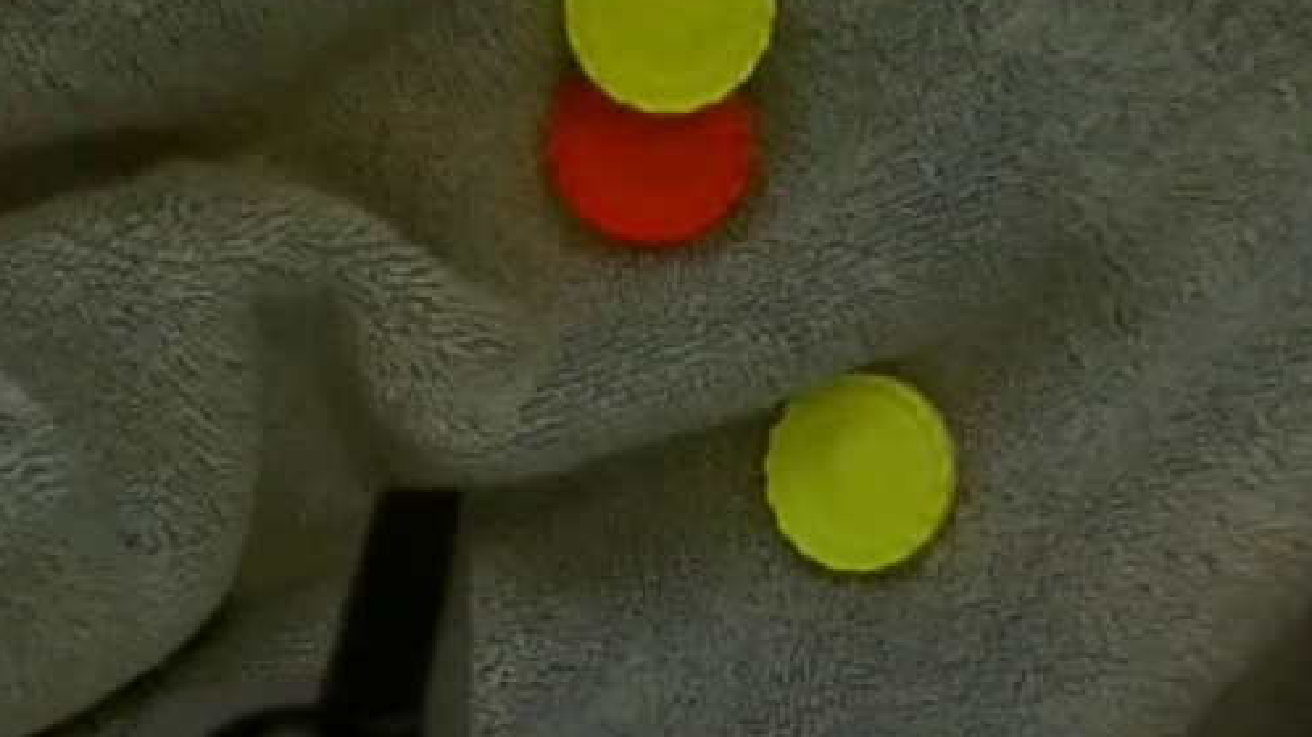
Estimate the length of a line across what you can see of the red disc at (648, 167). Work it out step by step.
Physical size ~ 3.2 cm
Opposite edges: (546, 160), (751, 176)
Size in pixels = sqrt((751 - 546)**2 + (176 - 160)**2) = 206 px
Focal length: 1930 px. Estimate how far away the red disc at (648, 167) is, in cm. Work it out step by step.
Distance = focal length * physical size / size in pixels = 1930 * 3.2 / 206 = 30.0 cm
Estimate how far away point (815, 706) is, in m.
0.289
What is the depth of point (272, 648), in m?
0.312
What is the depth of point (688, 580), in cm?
30.8
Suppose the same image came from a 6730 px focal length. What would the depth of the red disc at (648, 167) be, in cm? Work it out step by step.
Distance = focal length * physical size / size in pixels = 6730 * 3.2 / 206 = 104.5 cm
